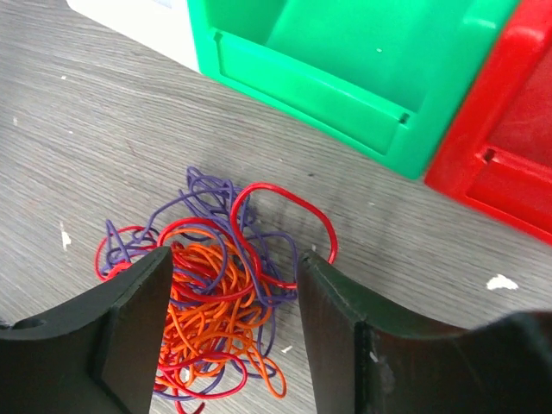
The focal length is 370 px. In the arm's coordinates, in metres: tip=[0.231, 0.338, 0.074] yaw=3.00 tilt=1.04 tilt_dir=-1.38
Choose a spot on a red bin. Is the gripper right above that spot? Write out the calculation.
Red bin: pixel (522, 161)
Spot straight below the gripper: (288, 252)
Gap right in the image ≈ 0.099 m
Gap up in the image ≈ 0.031 m
Image right, in the arm's axes = (cos(yaw), sin(yaw)) = (cos(3.00), sin(3.00)) = (-0.990, 0.141)
Image up, in the arm's axes = (-sin(yaw), cos(yaw)) = (-0.141, -0.990)
Move = gap right × image right + gap up × image up = 0.099 × (-0.990, 0.141) + 0.031 × (-0.141, -0.990) = (-0.102, -0.017) m
New position = tip + move = (0.231, 0.338) + (-0.102, -0.017) = (0.129, 0.321) m
Length of the move = √((-0.102)² + (-0.017)²) = 0.103 m
Lined up (within 0.02 m)? 0.103 ≥ 0.02, so no
